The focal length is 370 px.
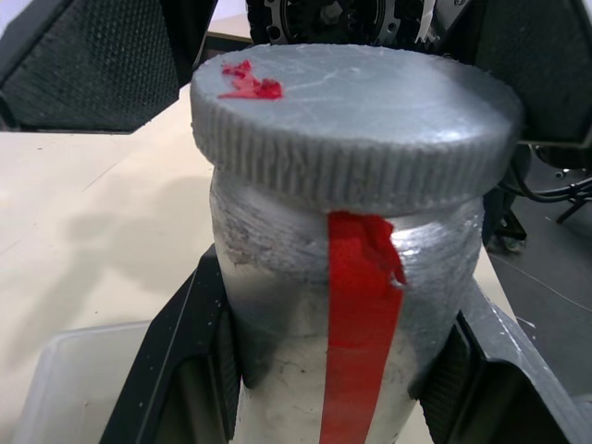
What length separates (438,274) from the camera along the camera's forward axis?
55 mm

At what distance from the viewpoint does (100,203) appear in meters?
0.34

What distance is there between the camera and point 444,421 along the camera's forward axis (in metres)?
0.07

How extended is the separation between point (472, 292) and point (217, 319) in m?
0.05

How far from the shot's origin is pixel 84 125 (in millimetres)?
63

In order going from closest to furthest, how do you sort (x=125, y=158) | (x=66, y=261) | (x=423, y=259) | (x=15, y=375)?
1. (x=423, y=259)
2. (x=15, y=375)
3. (x=66, y=261)
4. (x=125, y=158)

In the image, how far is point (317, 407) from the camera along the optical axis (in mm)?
66

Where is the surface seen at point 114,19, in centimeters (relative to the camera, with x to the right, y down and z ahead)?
(-2.9, -3.3, 5.8)

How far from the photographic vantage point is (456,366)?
0.203ft

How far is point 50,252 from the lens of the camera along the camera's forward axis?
27.8 centimetres

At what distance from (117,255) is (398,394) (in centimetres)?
26.8

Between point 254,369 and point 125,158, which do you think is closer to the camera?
point 254,369

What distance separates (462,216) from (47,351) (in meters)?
0.24

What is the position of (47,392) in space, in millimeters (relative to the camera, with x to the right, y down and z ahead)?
(-130, 89, 189)

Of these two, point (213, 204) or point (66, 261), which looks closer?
point (213, 204)

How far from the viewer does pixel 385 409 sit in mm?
67

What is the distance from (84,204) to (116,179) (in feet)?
0.16
